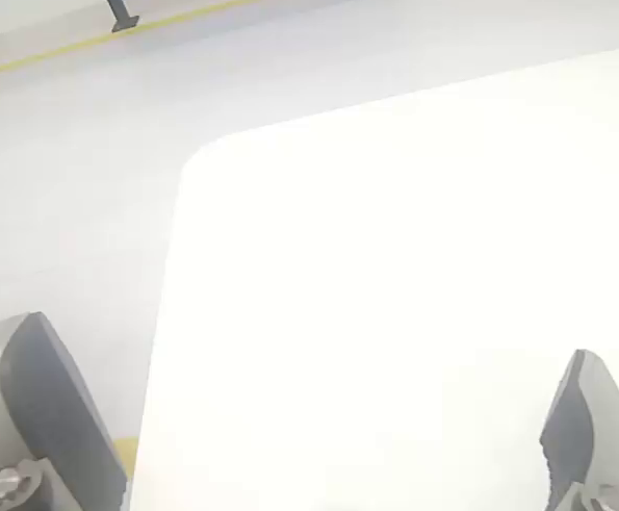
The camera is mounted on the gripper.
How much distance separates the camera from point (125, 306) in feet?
~4.8 ft
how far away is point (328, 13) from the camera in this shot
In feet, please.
~8.2 ft
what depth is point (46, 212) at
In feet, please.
~6.2 ft
